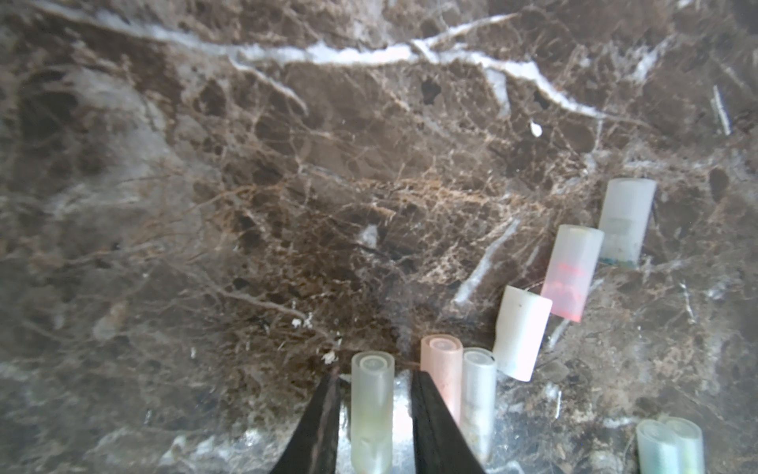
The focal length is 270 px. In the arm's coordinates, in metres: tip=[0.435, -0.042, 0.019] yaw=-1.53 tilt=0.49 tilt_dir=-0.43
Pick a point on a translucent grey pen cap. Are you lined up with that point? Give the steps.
Translucent grey pen cap: at (480, 367)
Spot straight below the gripper: (375, 387)
Gap right in the image: about 0.039 m
Gap up in the image: about 0.004 m
Image right, in the arm's axes = (cos(yaw), sin(yaw)) = (cos(-1.53), sin(-1.53)) = (0.041, -0.999)
Image up, in the arm's axes = (-sin(yaw), cos(yaw)) = (0.999, 0.041)
Move = gap right * image right + gap up * image up = 0.039 * (0.041, -0.999) + 0.004 * (0.999, 0.041) = (0.006, -0.039) m
Target = tip + move = (0.435, -0.042) + (0.006, -0.039) = (0.441, -0.081) m
Length of the move = sqrt(0.006^2 + (-0.039)^2) = 0.039 m
Lined up (within 0.02 m)? 0.039 >= 0.02, so no
